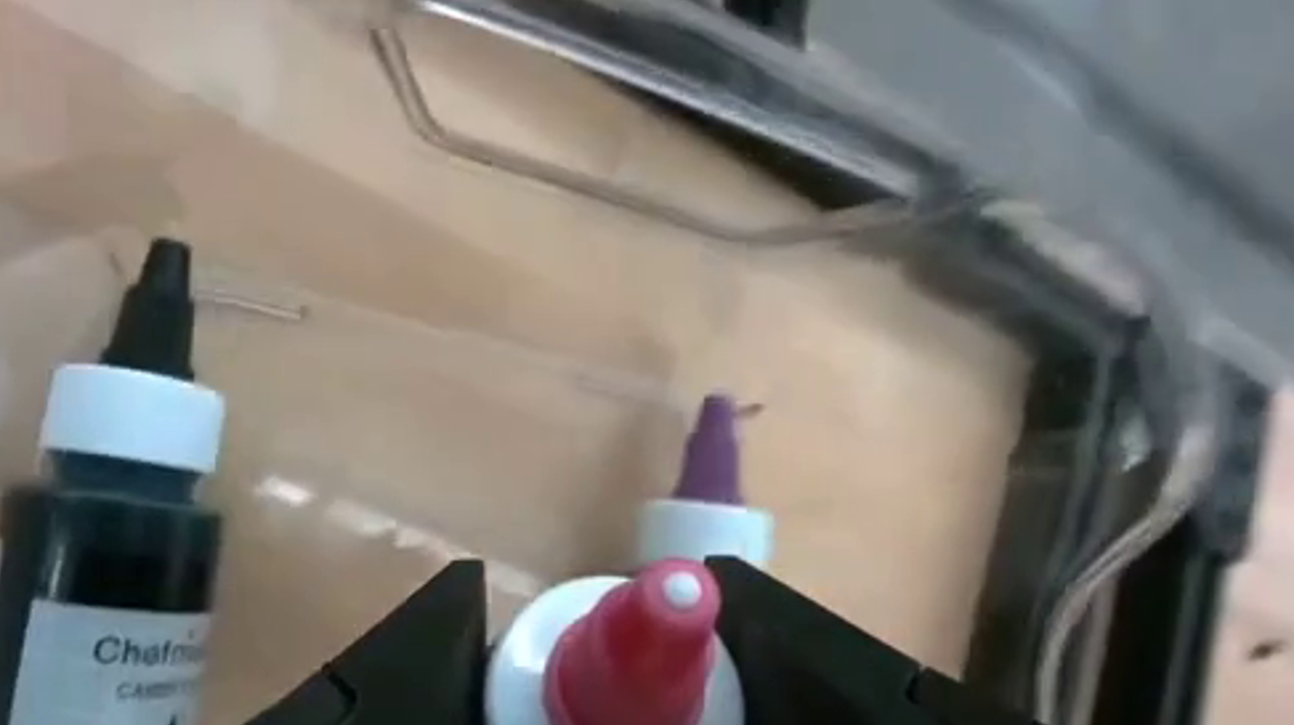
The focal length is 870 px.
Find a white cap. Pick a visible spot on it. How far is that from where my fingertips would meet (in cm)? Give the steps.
Where the fingertips would meet: pixel (611, 605), depth ≈ 10.9 cm
White cap: pixel (123, 412), depth ≈ 13.9 cm
Ahead = object depth - fingertip depth = 13.9 - 10.9 = 3.0 cm
Right of the fingertips ≈ -7.6 cm
Down from the fingertips ≈ -2.6 cm
Total distance = √(ahead² + right² + down²) = √(3.0² + (-7.6)² + (-2.6)²) = 8.6 cm
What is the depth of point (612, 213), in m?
0.211
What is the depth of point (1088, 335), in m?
0.242
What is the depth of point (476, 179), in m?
0.198
